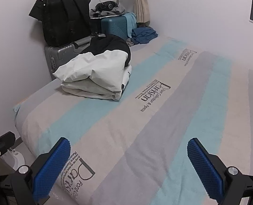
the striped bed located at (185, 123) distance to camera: 20in
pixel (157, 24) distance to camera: 50in
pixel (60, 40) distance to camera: 32in
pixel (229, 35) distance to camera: 35in
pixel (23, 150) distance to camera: 37in
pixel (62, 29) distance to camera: 31in
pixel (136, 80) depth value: 29in
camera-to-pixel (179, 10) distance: 42in
